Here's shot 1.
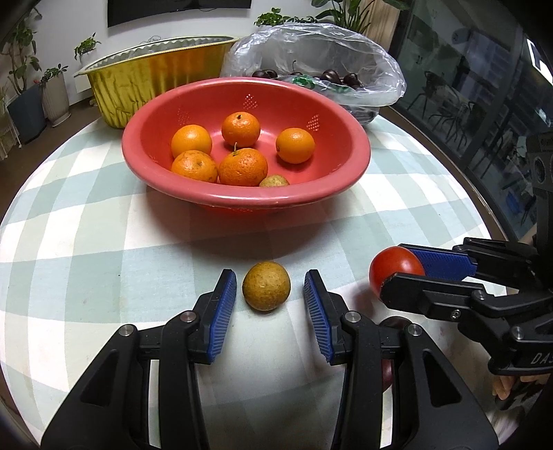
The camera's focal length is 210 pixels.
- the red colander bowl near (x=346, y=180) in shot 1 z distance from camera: 11 centimetres
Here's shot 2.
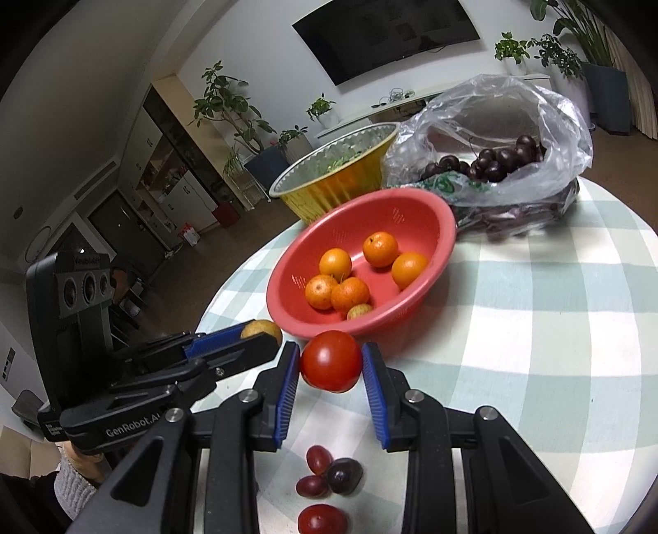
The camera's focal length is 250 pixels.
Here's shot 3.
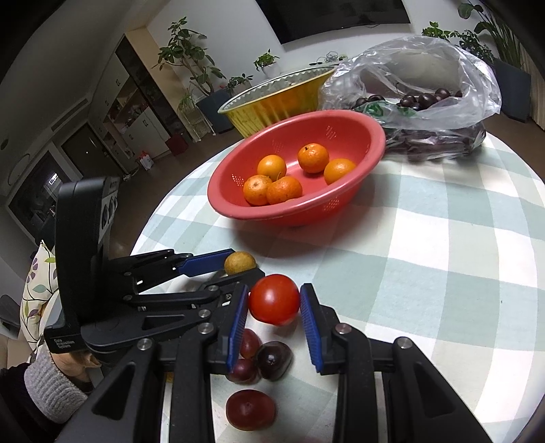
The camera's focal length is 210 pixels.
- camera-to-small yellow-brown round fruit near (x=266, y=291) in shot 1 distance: 11 centimetres
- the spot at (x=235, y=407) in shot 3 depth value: 10 centimetres
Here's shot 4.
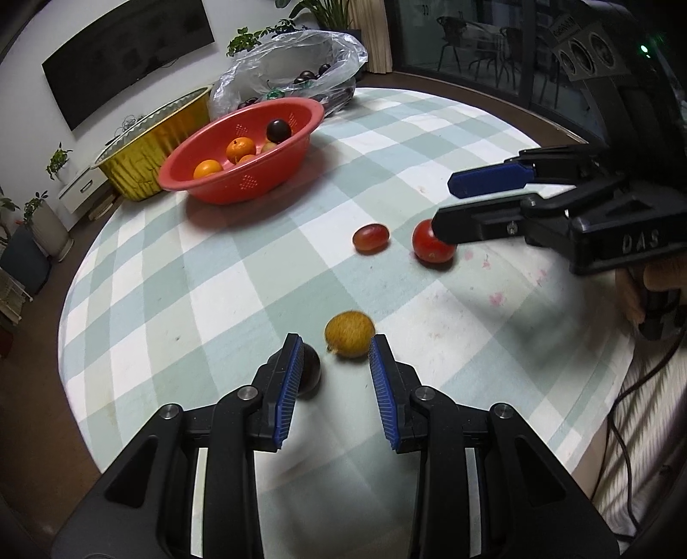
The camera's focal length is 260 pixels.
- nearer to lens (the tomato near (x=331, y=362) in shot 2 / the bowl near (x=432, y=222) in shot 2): the tomato
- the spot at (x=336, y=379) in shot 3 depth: 11 centimetres
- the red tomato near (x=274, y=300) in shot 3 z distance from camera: 11 centimetres
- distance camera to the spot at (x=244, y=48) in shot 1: 21 centimetres
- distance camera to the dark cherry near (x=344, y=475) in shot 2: 13 centimetres
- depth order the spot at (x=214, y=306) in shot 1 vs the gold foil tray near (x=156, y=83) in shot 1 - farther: the gold foil tray near (x=156, y=83) in shot 1
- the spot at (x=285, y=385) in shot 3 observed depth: 12 centimetres
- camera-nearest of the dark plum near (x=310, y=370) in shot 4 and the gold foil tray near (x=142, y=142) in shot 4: the dark plum
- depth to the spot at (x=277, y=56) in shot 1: 28 centimetres
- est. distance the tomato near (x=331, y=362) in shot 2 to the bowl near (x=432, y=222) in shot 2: 18 centimetres
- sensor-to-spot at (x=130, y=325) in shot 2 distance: 285 centimetres
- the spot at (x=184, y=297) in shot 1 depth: 12 centimetres
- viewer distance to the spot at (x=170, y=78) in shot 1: 18 centimetres
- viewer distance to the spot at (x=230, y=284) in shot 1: 11 centimetres
